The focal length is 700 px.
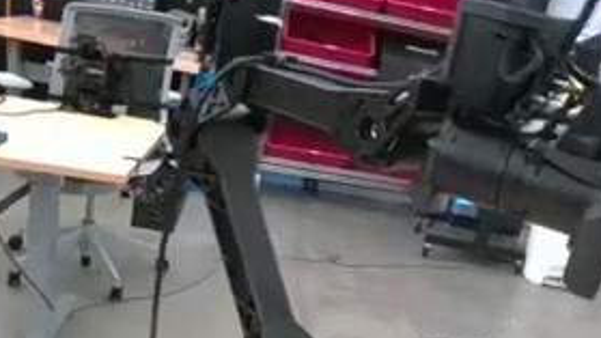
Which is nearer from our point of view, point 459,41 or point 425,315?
point 459,41

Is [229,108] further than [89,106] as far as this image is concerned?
No

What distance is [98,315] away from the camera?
106.25 inches

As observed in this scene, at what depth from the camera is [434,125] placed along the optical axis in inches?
18.55

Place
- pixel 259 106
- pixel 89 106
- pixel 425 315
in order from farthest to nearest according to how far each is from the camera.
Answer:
1. pixel 425 315
2. pixel 89 106
3. pixel 259 106

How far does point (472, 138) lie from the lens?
45.0cm

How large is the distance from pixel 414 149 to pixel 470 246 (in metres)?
3.84

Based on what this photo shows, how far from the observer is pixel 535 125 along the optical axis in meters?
0.43

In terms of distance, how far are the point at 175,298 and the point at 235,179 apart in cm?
239.7

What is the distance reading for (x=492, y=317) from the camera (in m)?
3.29

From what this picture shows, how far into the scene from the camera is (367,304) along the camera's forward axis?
321.8 cm

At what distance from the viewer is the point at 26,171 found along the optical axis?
1.91 meters

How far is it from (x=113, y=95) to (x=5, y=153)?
76.7 centimetres

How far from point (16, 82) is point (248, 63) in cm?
231.9

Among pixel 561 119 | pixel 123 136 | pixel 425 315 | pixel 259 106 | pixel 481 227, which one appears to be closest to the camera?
pixel 561 119

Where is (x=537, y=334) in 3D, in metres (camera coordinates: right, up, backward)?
(1.137, -0.791, -3.172)

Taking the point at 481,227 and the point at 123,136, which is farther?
the point at 481,227

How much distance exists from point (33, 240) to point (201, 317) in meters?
0.69

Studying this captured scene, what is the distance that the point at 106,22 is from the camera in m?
2.67

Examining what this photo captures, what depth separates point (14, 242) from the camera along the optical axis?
3158mm

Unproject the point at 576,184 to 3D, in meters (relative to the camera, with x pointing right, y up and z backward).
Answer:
(0.171, -0.009, -0.417)

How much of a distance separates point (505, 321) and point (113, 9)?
2.18 metres

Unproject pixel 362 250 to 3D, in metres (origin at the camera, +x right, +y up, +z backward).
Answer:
(0.356, -0.461, -3.883)
